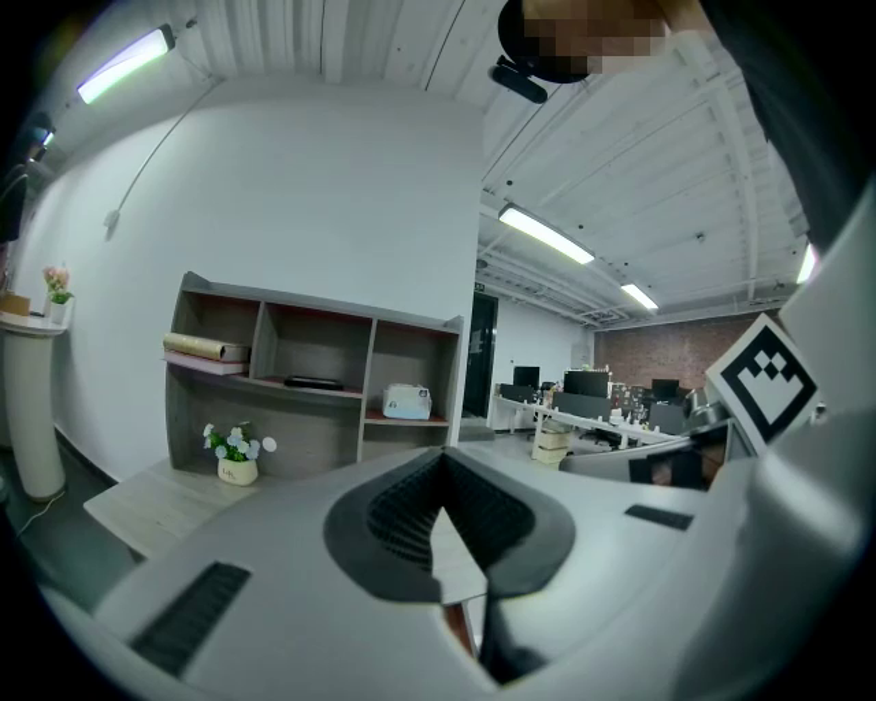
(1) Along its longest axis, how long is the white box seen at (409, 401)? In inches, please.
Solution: I'd say 5.4 in.
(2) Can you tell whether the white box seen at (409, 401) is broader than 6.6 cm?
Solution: Yes.
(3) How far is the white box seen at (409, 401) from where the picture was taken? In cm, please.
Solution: 57.4 cm or so.
